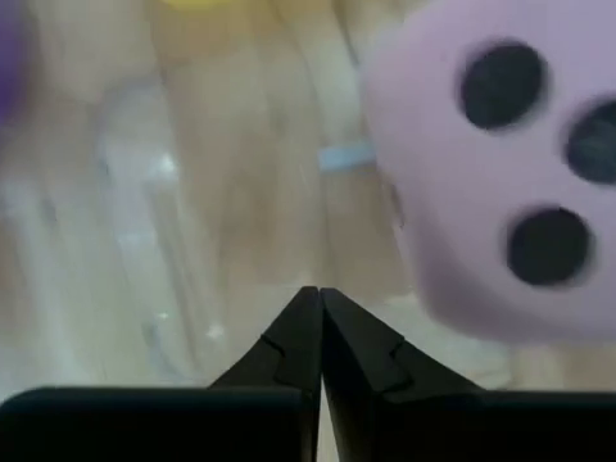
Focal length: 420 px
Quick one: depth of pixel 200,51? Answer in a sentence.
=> The range from the camera to pixel 200,51 is 17.6 cm.
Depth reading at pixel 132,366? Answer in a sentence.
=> The estimated depth of pixel 132,366 from the camera is 19.4 cm.
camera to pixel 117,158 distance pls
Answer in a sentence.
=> The distance between the lens and pixel 117,158 is 18.6 cm.
